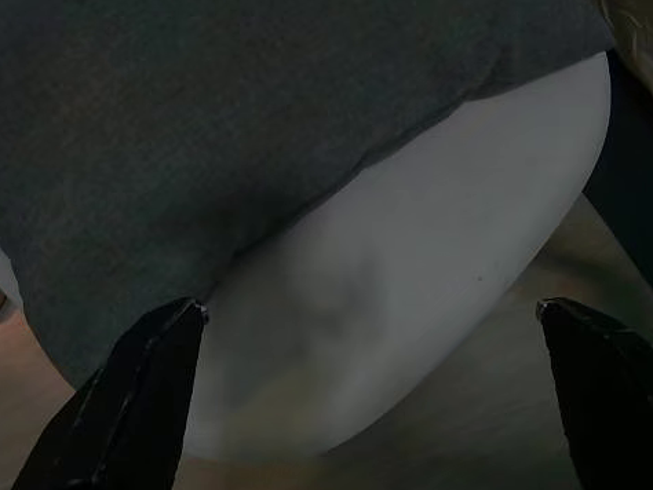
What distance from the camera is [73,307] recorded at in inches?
11.97

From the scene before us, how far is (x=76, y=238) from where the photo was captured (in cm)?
29.5

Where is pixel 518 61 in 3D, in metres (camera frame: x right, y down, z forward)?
(0.121, -0.116, 0.349)

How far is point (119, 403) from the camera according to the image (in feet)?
0.245

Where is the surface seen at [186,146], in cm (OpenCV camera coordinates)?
(-7.4, -5.2, 29.5)

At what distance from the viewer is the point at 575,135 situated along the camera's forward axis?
0.387 metres

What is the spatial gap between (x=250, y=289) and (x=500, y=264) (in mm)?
174

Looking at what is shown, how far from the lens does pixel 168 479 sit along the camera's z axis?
0.089 meters

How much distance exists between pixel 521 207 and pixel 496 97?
79mm

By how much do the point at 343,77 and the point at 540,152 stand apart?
0.159m

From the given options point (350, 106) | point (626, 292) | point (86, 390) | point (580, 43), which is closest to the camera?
point (86, 390)

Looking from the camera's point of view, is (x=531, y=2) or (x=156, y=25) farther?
(x=531, y=2)

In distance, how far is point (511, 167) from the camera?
1.265 ft

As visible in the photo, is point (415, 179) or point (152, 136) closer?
point (152, 136)

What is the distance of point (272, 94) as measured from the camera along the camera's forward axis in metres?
0.305

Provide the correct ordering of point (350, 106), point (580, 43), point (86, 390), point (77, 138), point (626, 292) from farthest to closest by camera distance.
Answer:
1. point (626, 292)
2. point (580, 43)
3. point (350, 106)
4. point (77, 138)
5. point (86, 390)

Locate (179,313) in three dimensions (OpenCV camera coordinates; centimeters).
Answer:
(-2.7, 1.2, 10.1)

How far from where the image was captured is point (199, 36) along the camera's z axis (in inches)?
11.74

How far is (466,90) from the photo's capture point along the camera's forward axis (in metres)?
0.348

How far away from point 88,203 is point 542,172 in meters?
0.292

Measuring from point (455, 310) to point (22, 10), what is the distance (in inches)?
12.46

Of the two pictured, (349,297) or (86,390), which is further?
(349,297)
